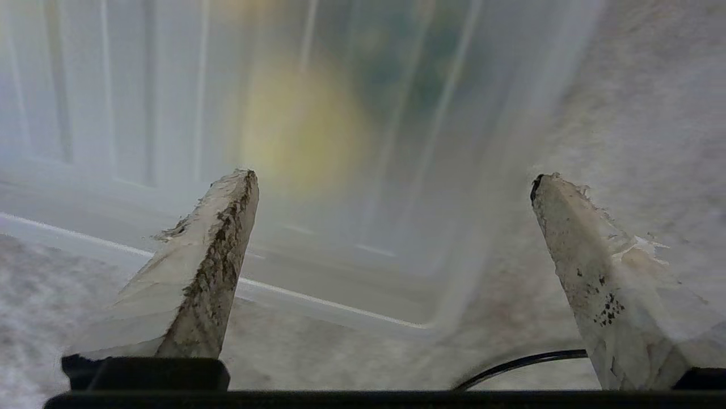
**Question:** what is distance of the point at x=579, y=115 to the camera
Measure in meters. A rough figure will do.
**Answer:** Close to 0.19 m.

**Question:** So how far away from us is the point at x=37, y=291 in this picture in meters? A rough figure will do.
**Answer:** The point at x=37, y=291 sits about 0.29 m away.

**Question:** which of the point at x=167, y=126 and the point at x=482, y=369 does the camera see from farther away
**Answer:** The point at x=482, y=369 lies farther out.

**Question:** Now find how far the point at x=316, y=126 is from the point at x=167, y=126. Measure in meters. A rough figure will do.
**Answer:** That's roughly 0.09 m.

